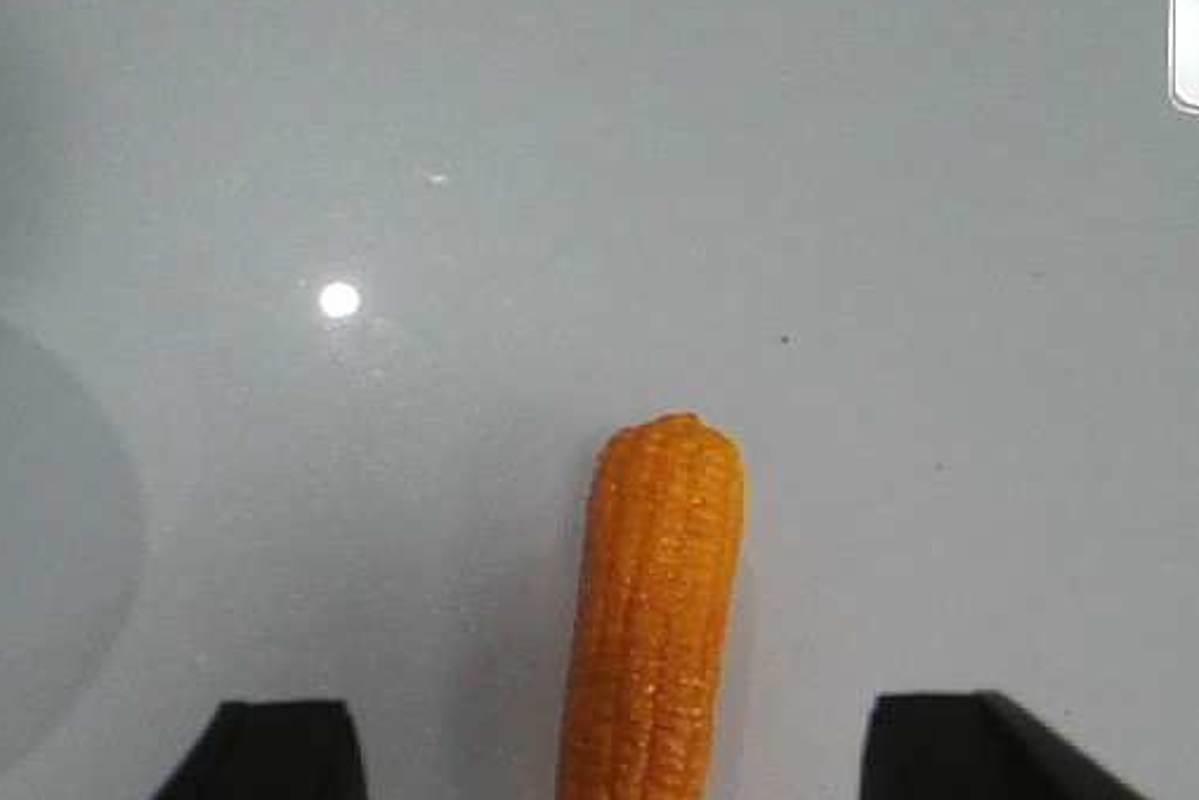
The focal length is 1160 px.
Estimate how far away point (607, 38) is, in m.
0.43
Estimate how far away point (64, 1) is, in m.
0.42
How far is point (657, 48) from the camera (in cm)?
43.0
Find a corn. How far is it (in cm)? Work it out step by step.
Position in the image: (669, 487)
Endpoints: (572, 663), (715, 680)
Size in the image = sqrt((715 - 572)^2 + (680 - 663)^2) = 144 px
True size ≈ 3.7 cm
Distance from the camera = focal length * true size / size in the image = 1160 * 3.7 / 144 = 29.8 cm
